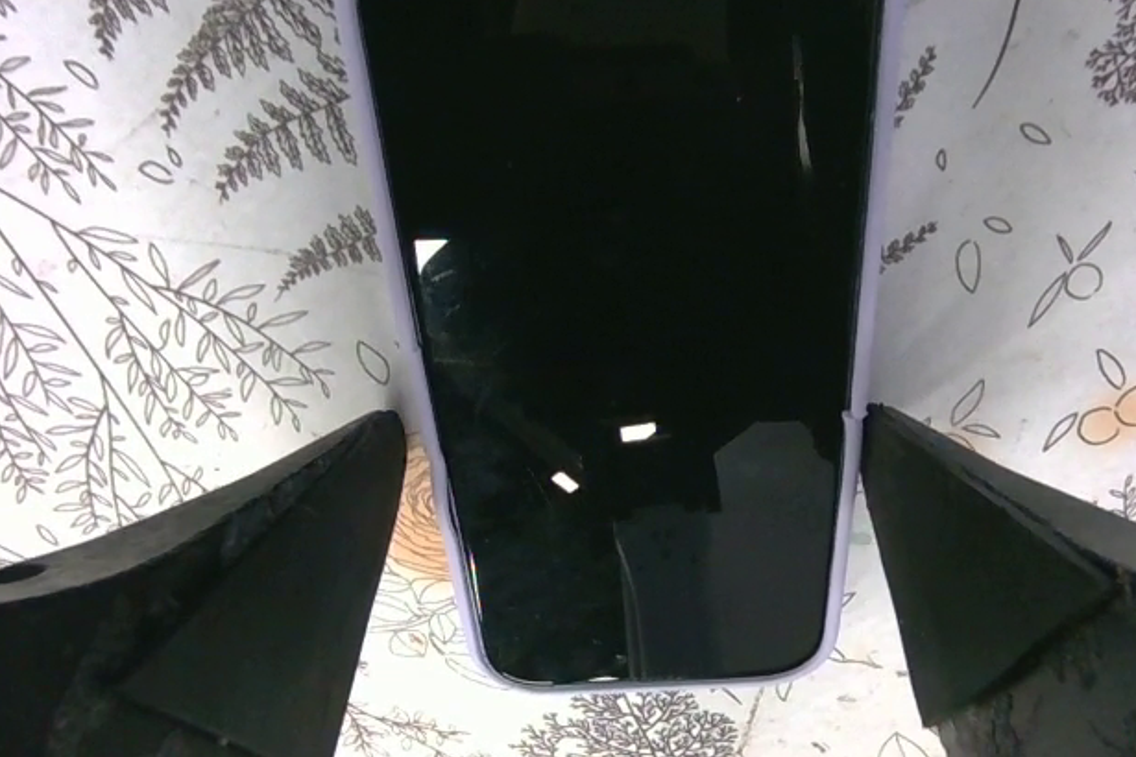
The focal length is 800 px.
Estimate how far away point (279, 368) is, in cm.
14.4
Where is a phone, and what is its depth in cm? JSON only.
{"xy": [619, 279], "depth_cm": 12.6}
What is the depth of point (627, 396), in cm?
13.6
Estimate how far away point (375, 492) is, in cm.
13.3
